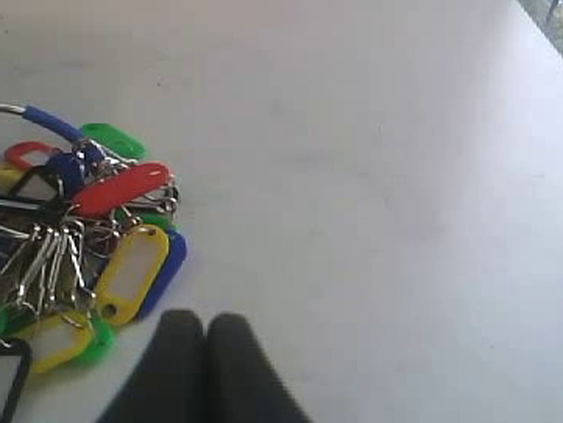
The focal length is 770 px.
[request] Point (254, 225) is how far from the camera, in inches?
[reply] 14.8
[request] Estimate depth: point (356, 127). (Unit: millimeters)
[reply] 448
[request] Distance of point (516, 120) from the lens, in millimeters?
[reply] 463
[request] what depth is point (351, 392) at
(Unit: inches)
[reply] 12.1
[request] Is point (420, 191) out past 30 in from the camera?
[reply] no
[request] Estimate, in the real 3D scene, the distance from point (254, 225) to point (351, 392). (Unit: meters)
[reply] 0.101
